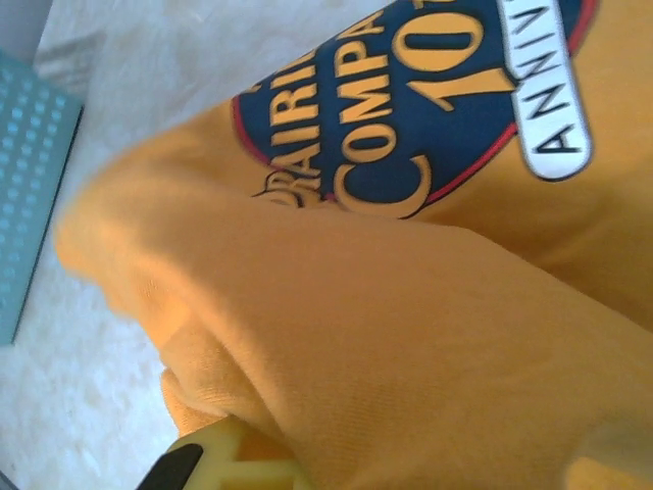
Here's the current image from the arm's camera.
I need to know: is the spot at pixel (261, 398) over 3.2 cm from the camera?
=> Yep
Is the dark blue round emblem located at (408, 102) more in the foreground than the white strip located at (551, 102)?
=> Nope
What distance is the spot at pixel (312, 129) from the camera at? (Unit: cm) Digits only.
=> 18.1
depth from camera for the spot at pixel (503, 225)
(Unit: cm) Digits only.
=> 14.4
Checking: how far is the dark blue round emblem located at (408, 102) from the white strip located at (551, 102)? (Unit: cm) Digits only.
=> 5.3
